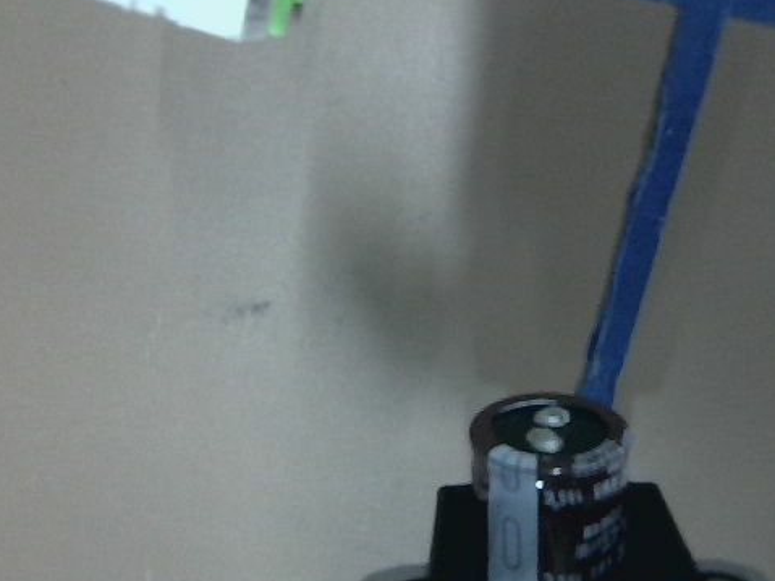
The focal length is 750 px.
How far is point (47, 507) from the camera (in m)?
0.204
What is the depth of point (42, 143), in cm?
16.9
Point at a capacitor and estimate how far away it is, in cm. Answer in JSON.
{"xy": [550, 452], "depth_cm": 12.7}
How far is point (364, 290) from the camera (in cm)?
17.7
